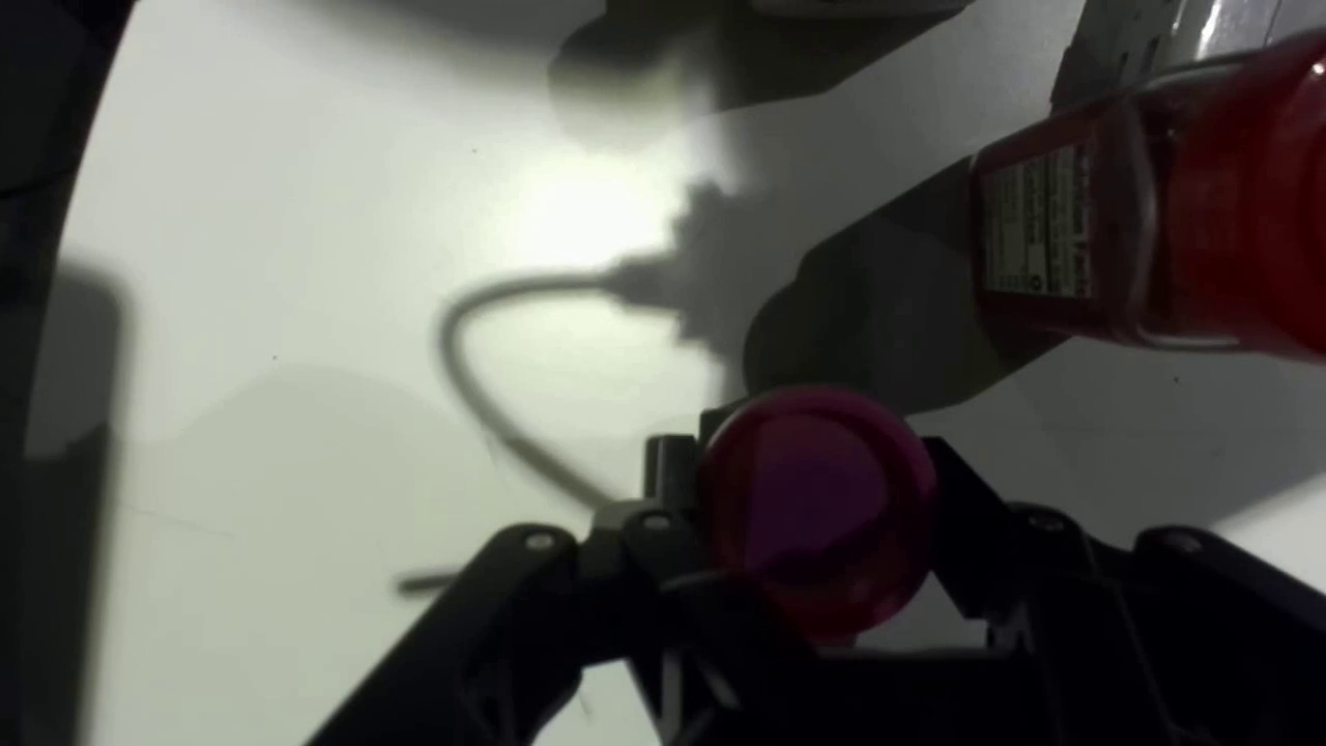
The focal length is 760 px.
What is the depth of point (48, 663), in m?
0.235
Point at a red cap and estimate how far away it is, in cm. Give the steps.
Location: (1245, 216)
Edges: (1246, 63), (1246, 344)
Size in the image = 344 - 63 = 281 px
Actual size: about 3.6 cm
Depth = focal length * actual size / size in the image = 760 * 3.6 / 281 = 9.7 cm
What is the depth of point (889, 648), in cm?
21.2
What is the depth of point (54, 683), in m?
0.236
